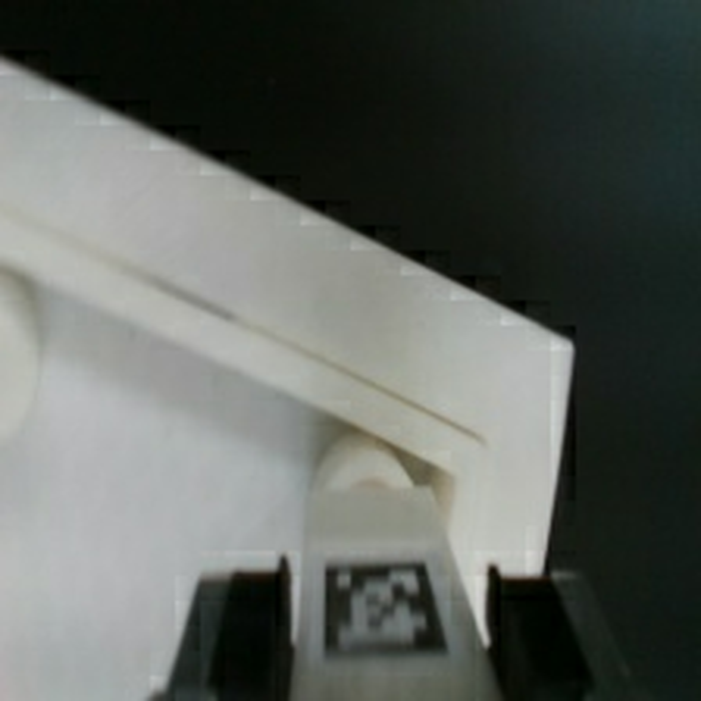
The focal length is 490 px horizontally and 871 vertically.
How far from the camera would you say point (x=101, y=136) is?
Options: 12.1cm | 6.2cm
12.1cm
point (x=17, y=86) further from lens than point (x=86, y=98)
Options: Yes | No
No
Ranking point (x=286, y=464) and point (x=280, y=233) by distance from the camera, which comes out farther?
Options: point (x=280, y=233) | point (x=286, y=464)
point (x=286, y=464)
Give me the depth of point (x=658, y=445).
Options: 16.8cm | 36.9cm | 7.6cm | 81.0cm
16.8cm
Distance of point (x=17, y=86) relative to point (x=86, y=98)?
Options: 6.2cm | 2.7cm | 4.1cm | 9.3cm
2.7cm
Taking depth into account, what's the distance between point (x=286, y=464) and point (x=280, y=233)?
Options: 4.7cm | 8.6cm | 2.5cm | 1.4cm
4.7cm
